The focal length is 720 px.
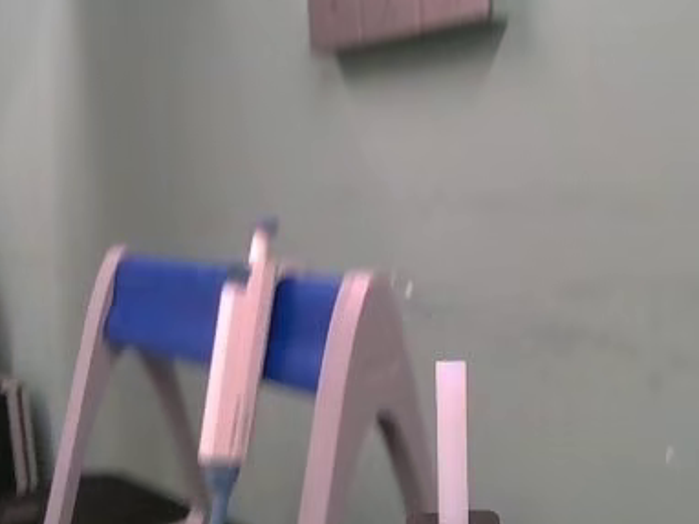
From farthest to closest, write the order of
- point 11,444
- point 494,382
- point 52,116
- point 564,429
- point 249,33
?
point 11,444, point 52,116, point 249,33, point 494,382, point 564,429

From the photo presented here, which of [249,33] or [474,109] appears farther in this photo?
[249,33]

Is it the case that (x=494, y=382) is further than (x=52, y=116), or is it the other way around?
(x=52, y=116)

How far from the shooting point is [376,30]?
31.84 inches

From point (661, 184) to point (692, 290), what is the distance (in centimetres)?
10.2

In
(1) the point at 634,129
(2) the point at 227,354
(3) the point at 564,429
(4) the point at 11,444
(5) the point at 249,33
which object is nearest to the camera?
(2) the point at 227,354

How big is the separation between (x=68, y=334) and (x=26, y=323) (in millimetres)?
192

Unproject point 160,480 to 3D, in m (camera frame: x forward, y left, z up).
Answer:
(1.337, 0.343, -0.400)

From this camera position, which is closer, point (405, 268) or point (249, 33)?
point (405, 268)

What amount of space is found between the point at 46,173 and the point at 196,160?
1.669ft

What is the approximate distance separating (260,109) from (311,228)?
0.611 feet

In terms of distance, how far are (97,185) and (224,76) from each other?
0.414 m

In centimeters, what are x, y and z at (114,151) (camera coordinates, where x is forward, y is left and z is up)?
(128.9, 40.5, 19.2)

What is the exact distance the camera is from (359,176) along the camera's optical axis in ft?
2.952

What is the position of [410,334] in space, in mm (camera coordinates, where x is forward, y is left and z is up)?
(870, -75, -88)

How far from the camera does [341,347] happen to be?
39.8cm

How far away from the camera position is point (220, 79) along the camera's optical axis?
3.494 ft

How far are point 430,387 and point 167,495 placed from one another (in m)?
0.316

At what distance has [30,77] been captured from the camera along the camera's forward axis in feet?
4.858

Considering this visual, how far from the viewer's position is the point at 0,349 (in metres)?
1.744

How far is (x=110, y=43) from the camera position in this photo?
1.263 m

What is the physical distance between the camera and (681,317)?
64.3cm

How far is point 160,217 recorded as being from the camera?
121.6 centimetres
